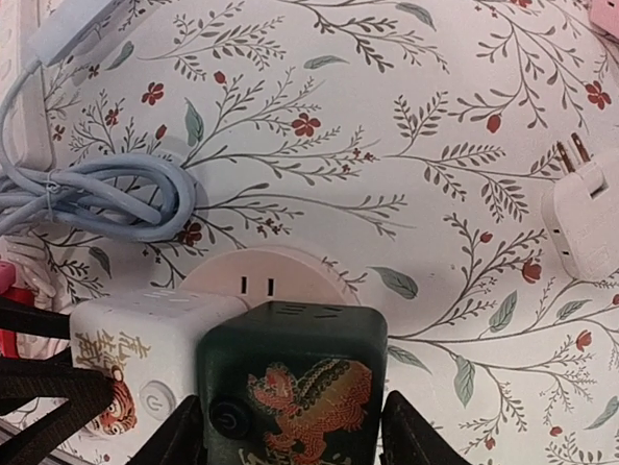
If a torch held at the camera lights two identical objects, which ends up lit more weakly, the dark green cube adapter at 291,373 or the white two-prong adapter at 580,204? The white two-prong adapter.
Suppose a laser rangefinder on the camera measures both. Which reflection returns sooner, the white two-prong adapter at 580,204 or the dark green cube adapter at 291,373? The dark green cube adapter.
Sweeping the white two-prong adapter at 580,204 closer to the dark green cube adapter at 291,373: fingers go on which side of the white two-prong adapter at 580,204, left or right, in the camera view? Right.
